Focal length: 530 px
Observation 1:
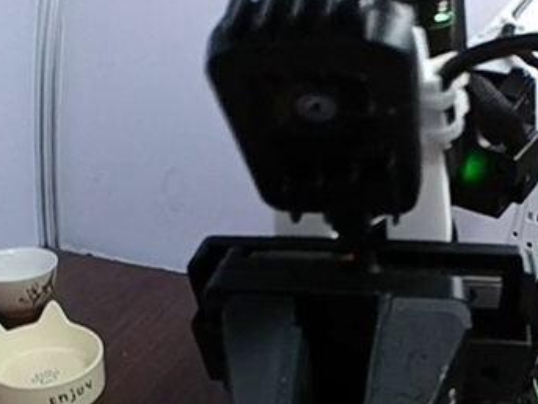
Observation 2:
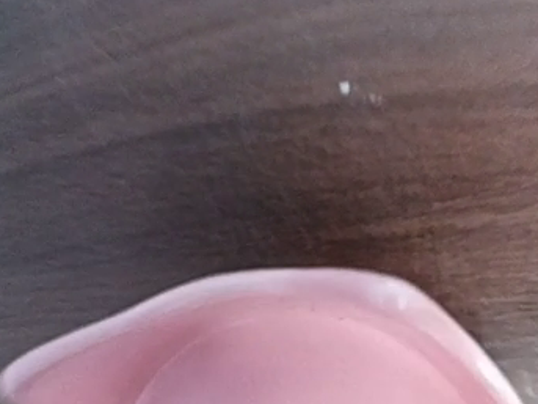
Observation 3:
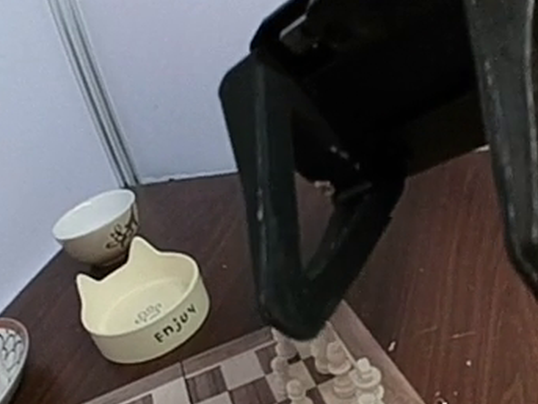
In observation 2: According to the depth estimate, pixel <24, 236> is 16.3 cm from the camera.
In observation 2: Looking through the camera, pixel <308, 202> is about 14.6 cm away.
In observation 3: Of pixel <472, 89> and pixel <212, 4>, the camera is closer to pixel <472, 89>.
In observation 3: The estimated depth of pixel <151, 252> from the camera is 55.4 cm.
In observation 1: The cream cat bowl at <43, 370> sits 50.2 cm from the camera.
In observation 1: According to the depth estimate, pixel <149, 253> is 90.0 cm from the camera.
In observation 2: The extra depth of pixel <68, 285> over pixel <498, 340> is 2.6 cm.
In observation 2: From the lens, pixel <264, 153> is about 15.0 cm away.
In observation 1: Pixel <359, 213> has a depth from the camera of 11.3 cm.
